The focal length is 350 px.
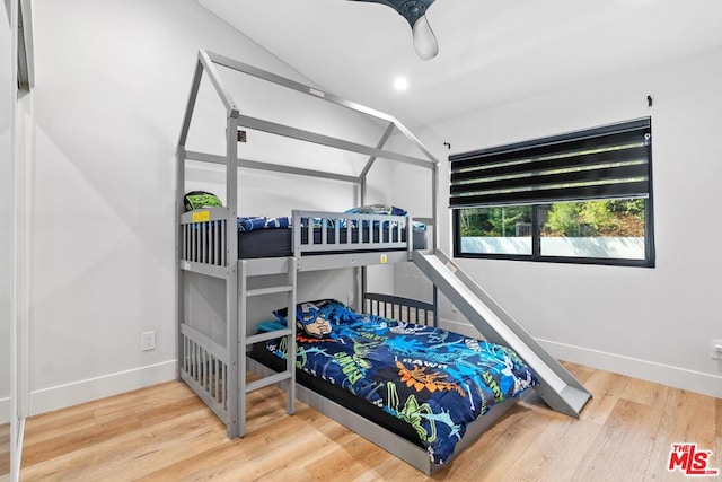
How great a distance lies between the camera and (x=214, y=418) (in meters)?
2.02

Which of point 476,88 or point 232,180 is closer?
point 232,180

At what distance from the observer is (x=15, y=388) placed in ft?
4.36

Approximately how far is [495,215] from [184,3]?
10.5 feet

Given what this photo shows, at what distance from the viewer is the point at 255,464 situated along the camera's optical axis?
1.60 meters

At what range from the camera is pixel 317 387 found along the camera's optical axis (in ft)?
7.03

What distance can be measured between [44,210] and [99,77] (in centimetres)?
93

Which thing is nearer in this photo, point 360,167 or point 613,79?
point 613,79

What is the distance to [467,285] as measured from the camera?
111 inches

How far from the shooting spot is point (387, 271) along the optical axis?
163 inches

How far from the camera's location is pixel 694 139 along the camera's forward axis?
7.81ft

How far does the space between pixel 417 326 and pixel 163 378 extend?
1935 mm

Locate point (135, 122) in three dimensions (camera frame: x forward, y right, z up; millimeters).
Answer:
(2432, -1566, 824)

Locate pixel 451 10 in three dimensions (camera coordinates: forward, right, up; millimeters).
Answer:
(2297, 597, 1513)

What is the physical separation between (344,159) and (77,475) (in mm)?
3107

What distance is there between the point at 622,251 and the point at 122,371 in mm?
3792

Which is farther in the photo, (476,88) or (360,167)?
(360,167)

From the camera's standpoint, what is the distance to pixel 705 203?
7.66ft

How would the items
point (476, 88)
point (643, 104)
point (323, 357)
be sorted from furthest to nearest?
point (476, 88) > point (643, 104) > point (323, 357)

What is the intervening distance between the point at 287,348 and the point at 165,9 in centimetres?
259

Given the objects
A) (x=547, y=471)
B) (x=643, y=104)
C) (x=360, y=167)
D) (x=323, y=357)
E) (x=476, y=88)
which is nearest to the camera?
(x=547, y=471)

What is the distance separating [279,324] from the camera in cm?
285

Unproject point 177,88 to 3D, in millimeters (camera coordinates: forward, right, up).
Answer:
(2619, -1374, 1142)
